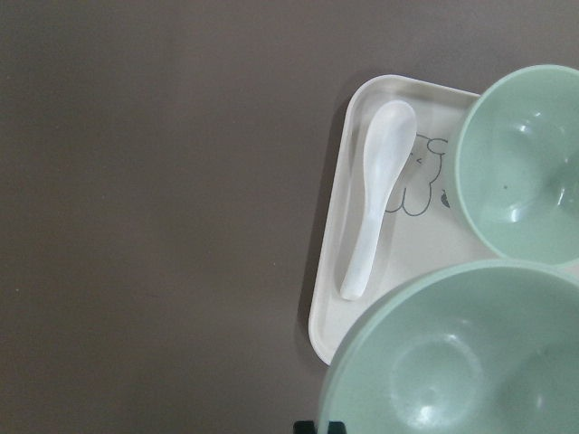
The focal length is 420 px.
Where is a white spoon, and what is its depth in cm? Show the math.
Pixel: (391, 136)
Opposite edges: (342, 297), (401, 100)
Size in pixels = √((401 - 342)² + (297 - 100)²) = 206 px
Actual size ≈ 14.8 cm
Distance = focal length × actual size / size in pixels = 420 × 14.8 / 206 = 30.2 cm
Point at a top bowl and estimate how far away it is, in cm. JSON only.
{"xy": [511, 175], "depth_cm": 32.8}
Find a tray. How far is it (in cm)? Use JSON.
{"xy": [422, 240], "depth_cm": 32.7}
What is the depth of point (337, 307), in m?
0.32
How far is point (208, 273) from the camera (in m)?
0.31
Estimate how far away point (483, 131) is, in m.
0.32
